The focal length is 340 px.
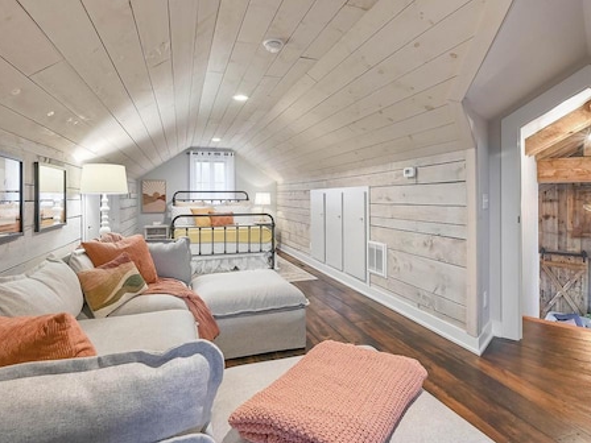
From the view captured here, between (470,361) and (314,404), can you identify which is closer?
(314,404)

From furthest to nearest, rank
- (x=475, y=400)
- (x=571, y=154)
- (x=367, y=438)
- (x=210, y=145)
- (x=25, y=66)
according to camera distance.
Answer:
(x=210, y=145) > (x=571, y=154) > (x=475, y=400) > (x=25, y=66) > (x=367, y=438)

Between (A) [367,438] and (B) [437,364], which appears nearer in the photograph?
(A) [367,438]

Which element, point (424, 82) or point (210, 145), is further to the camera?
point (210, 145)

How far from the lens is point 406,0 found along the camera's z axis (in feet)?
5.59

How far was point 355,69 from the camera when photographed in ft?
7.94

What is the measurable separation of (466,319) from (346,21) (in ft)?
7.67

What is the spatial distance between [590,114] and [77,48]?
173 inches

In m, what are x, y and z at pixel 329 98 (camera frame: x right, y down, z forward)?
(0.30, -1.13, 2.99)

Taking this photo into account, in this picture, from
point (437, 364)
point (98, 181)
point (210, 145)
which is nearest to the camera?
point (437, 364)

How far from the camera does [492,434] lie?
1.77 m

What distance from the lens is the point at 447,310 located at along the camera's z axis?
2895 mm

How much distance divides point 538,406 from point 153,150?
507cm

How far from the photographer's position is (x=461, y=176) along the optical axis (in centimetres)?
268

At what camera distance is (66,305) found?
1.75m

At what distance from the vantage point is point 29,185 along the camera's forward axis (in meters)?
2.19

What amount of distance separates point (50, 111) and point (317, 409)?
207cm

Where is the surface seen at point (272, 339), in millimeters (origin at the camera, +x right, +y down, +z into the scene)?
(-176, 864, 2570)

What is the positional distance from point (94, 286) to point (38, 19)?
148 centimetres

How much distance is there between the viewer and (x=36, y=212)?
2270mm

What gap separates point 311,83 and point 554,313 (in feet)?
20.0

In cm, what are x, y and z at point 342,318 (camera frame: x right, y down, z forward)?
(44, 90, 328)

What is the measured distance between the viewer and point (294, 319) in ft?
8.57
